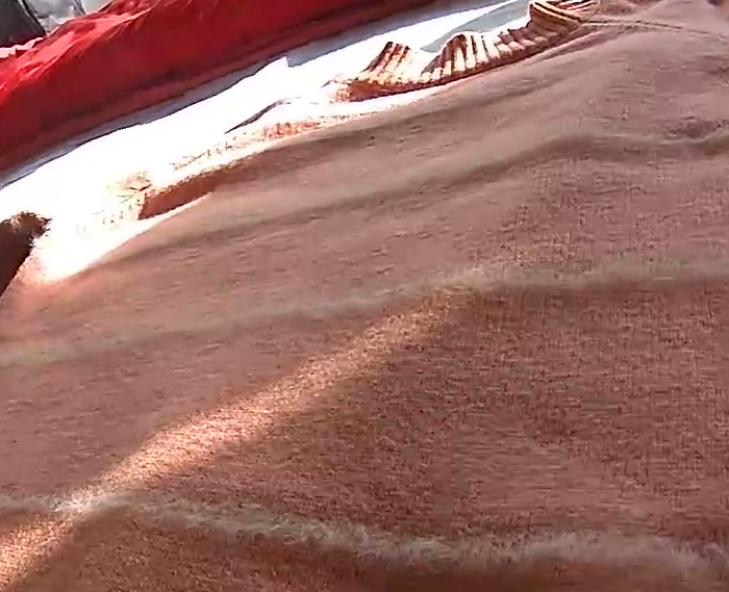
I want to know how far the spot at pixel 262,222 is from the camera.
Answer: about 36.6 centimeters
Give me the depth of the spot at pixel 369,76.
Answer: about 51.6 centimeters
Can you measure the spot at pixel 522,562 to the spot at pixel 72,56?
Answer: about 106.1 centimeters
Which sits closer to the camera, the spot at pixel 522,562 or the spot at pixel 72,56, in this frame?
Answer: the spot at pixel 522,562
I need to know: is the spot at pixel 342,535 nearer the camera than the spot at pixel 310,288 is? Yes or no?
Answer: yes
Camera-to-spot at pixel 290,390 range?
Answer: about 23.5 centimeters
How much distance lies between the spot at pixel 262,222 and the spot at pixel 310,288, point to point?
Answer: about 8.8 centimeters
